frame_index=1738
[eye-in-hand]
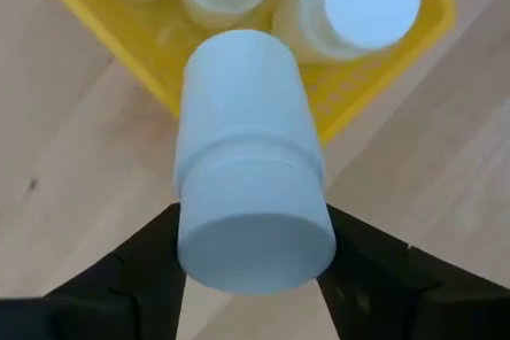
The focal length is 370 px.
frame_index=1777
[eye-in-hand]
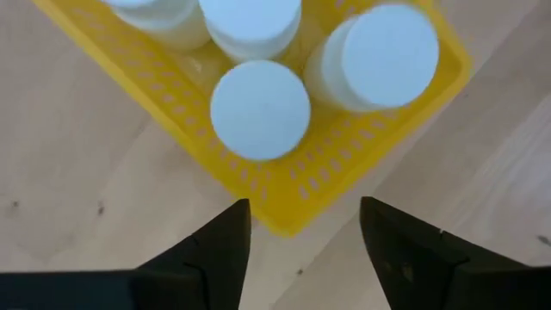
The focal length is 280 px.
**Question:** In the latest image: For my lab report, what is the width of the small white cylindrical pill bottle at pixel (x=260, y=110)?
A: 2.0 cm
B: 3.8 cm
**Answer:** B

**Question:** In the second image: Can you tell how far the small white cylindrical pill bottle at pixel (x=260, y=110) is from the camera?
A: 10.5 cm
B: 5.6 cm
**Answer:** A

